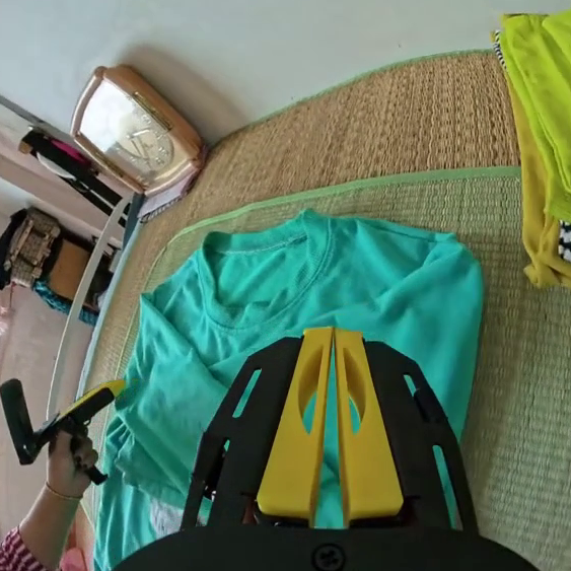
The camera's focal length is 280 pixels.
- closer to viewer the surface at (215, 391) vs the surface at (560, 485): surface at (560, 485)
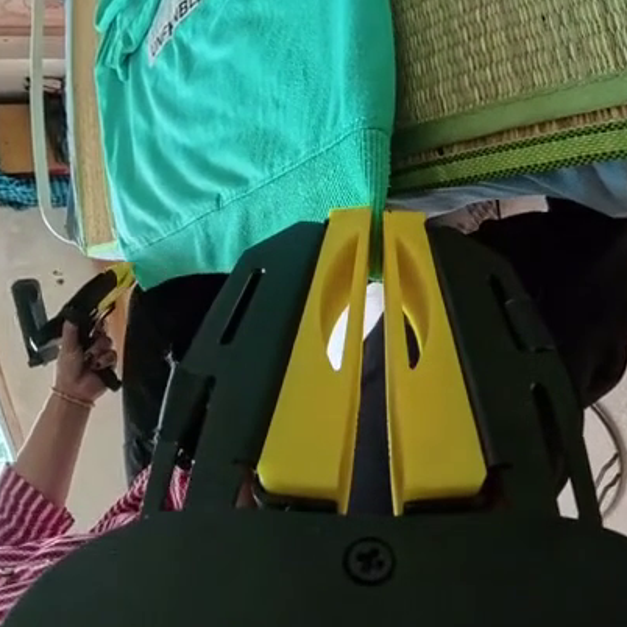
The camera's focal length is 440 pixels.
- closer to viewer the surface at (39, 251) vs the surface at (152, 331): surface at (152, 331)
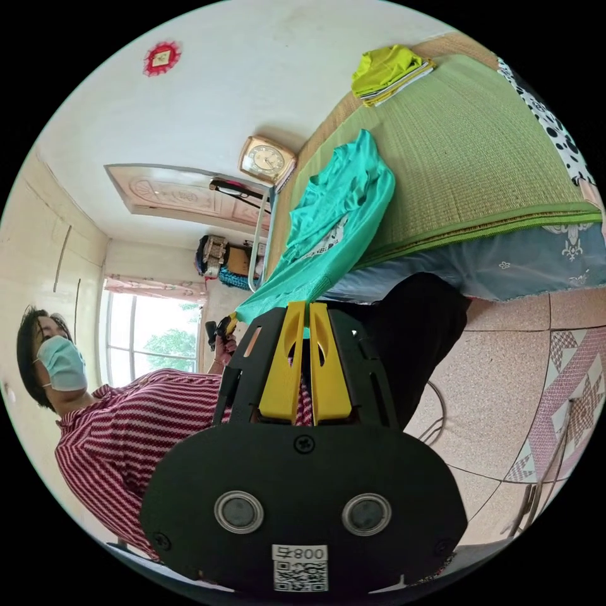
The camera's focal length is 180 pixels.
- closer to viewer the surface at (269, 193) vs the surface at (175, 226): surface at (269, 193)
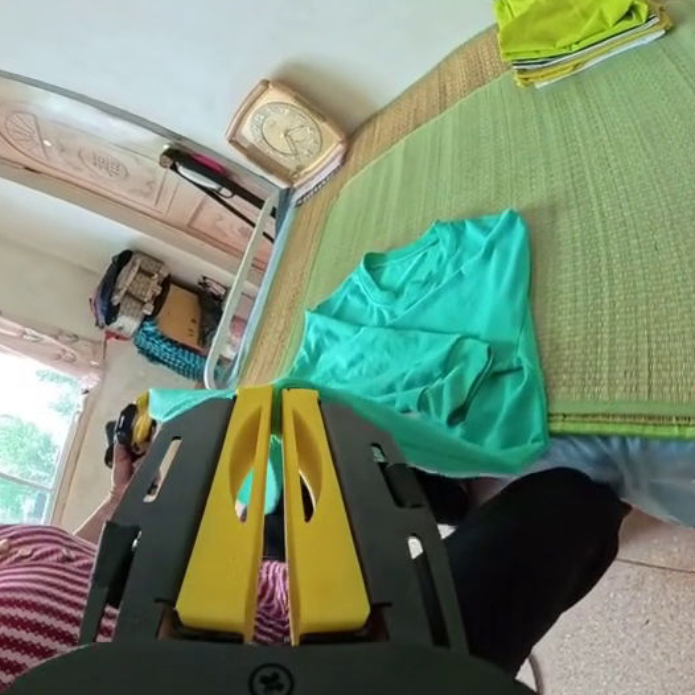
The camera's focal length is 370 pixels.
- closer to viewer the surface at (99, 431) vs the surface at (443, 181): surface at (443, 181)
